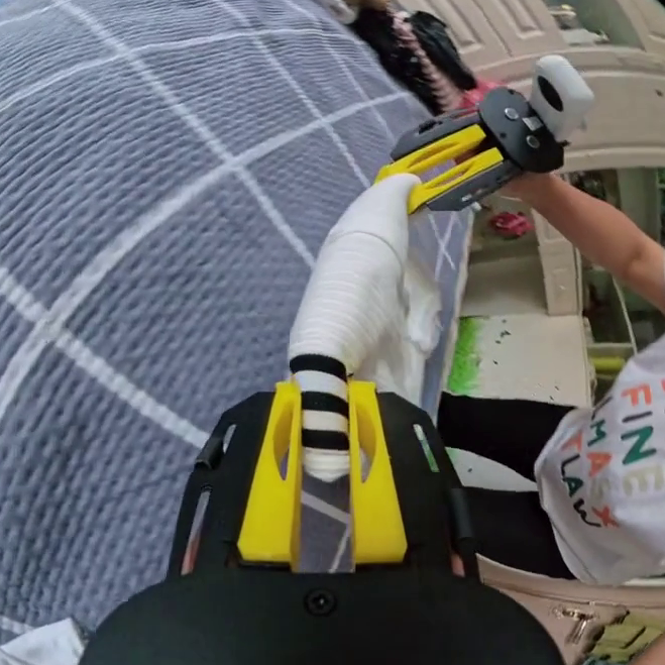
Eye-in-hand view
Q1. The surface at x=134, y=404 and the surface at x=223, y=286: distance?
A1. ~0.092 m

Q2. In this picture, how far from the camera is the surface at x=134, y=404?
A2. ~0.128 m

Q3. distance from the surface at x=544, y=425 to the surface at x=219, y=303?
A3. ~0.640 m

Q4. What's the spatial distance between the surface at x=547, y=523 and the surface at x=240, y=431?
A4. ~0.593 m

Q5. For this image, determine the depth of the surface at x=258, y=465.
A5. ~0.076 m

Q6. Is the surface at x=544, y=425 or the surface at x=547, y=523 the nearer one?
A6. the surface at x=547, y=523

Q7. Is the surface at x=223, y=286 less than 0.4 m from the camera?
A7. yes

